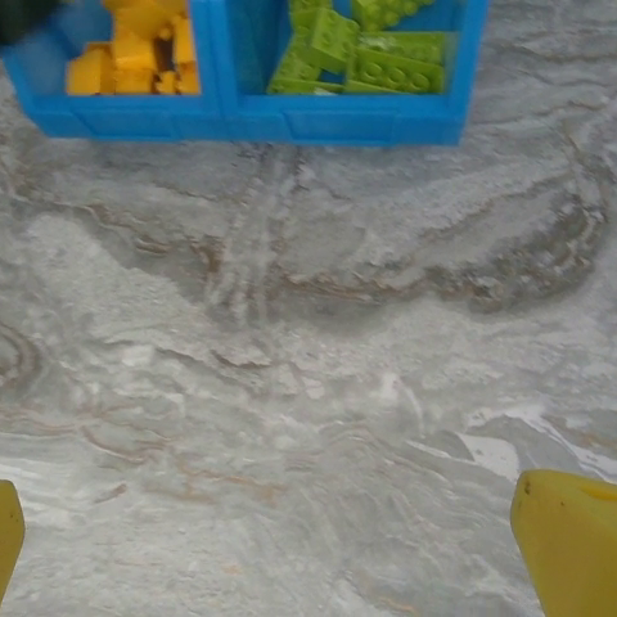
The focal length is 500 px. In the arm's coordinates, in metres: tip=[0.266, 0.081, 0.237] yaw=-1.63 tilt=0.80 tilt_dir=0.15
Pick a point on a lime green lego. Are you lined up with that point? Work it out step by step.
Lime green lego: pixel (332, 41)
Going straight down, the gripper lands at: (344, 486)
Offset right in the picture ≈ 0.015 m (measured in the arm's xy plane; from this camera angle, the point appears left of the landing spot)
Offset up in the picture ≈ 0.296 m
Picture right, in the arm's axes = (cos(yaw), sin(yaw)) = (cos(-1.63), sin(-1.63)) = (-0.059, -0.998)
Picture up, in the arm's axes = (-sin(yaw), cos(yaw)) = (0.998, -0.059)
Move = offset right × picture right + offset up × picture up = 0.015 × (-0.059, -0.998) + 0.296 × (0.998, -0.059) = (0.295, -0.032) m
New position = tip + move = (0.266, 0.081) + (0.295, -0.032) = (0.561, 0.049) m
Distance to move = √(0.295² + (-0.032)²) = 0.297 m
Lined up (within 0.02 m)? 0.297 ≥ 0.02, so no
